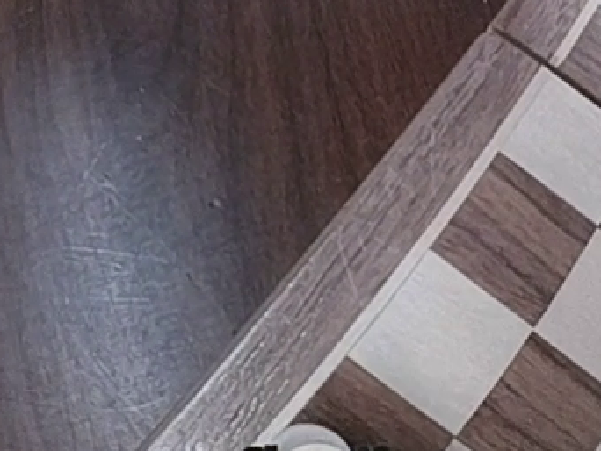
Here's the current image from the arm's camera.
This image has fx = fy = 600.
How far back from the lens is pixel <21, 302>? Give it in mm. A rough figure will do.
I'd say 158 millimetres.
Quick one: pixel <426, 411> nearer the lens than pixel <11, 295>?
Yes.
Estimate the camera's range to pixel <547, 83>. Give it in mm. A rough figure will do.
It's 139 millimetres away.
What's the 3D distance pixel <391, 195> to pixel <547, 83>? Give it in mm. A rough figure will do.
Just about 51 millimetres.
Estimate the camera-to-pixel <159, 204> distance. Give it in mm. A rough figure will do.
Pixel <159, 204> sits about 163 millimetres away.
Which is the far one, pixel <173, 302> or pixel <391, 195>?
Probably pixel <173, 302>.
